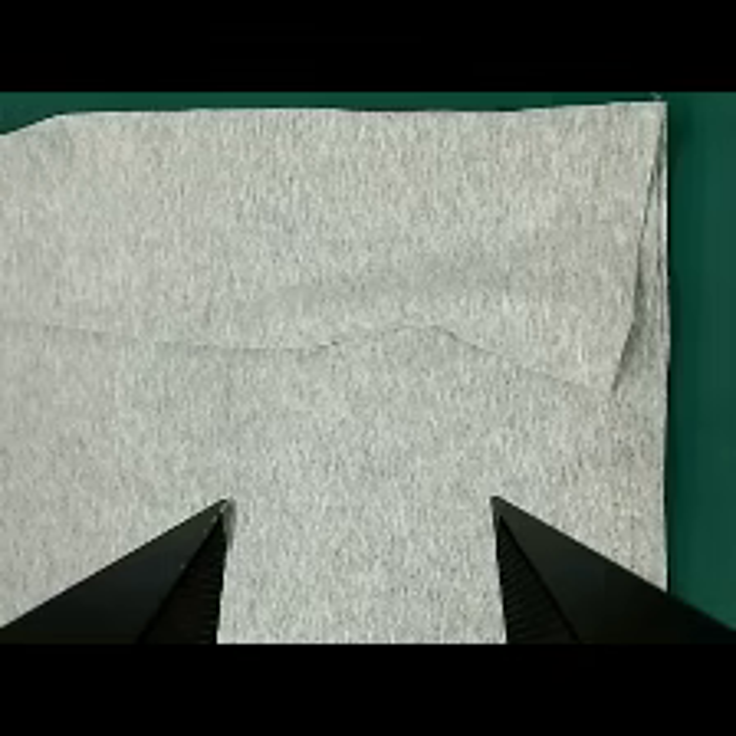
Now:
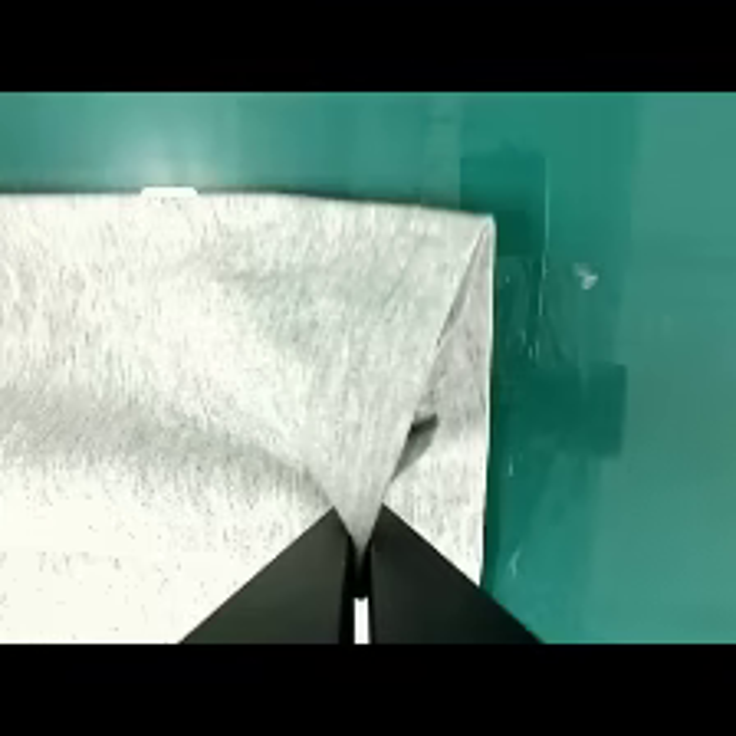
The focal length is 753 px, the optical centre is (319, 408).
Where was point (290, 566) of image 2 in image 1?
on the gripper
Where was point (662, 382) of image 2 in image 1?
out of view
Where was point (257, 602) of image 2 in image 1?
on the gripper
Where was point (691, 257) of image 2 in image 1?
out of view
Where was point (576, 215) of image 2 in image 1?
out of view
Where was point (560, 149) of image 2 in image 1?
out of view
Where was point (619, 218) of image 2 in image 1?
out of view
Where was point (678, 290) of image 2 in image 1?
out of view
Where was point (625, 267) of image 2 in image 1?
out of view
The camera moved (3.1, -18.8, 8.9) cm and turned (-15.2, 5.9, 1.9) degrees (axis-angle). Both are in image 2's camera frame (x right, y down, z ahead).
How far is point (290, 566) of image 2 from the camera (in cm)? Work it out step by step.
Same point in image 1: it moves with the camera, so can't triangulate
Estimated depth ~ 12.8 cm
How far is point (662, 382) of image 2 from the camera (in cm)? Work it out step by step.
Same point in image 1: out of view, so can't triangulate
Estimated depth ~ 20.0 cm
